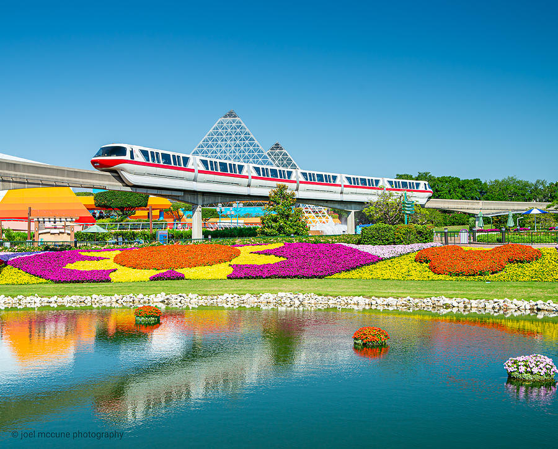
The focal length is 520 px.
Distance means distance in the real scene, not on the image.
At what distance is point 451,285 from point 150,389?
18.3m

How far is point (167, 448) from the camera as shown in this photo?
9.77 meters

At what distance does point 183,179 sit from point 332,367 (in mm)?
39671

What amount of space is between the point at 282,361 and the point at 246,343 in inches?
90.9

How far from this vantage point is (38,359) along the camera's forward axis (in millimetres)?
15477

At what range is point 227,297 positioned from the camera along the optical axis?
25.3 m

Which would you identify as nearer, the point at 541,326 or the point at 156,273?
the point at 541,326

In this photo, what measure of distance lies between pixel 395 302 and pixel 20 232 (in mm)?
54637

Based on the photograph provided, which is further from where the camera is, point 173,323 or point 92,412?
point 173,323

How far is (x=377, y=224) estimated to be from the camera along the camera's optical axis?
40.0m

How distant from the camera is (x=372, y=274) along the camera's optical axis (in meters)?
30.9

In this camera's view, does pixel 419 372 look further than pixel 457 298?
No

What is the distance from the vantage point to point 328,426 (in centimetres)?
1067

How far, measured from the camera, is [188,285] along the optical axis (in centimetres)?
2828

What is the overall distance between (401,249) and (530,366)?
22.2 m

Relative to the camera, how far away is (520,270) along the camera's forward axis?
2808 cm

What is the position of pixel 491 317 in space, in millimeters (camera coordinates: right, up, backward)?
(8603, -3757, -20812)

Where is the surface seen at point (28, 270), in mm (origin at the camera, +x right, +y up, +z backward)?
(-15272, -2794, -31375)

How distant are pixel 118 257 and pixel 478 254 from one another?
22851mm

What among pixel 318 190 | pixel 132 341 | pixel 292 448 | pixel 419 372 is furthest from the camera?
pixel 318 190

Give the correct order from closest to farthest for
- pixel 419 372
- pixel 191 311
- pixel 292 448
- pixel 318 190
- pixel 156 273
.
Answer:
1. pixel 292 448
2. pixel 419 372
3. pixel 191 311
4. pixel 156 273
5. pixel 318 190

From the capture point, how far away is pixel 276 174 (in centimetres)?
6222

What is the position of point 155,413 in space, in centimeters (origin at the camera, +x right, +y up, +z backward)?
(-269, -414, -1127)
